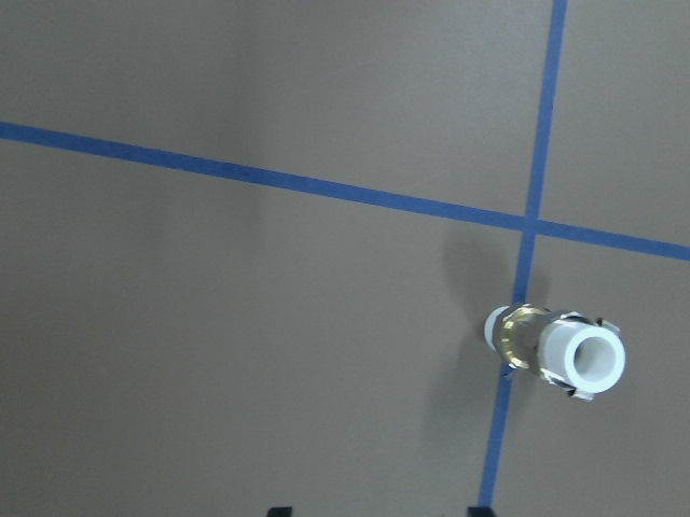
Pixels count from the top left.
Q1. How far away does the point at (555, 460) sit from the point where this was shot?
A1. I'd estimate 13.7 in.

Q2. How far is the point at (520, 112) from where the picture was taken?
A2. Its depth is about 13.4 in.

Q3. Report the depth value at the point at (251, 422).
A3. Somewhere near 12.8 in.

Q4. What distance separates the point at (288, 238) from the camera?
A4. Maybe 12.8 in.

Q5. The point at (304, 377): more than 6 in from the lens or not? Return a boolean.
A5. True

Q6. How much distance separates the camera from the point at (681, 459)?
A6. Close to 14.1 in.

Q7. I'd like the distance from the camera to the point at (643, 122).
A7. 13.7 in, roughly.

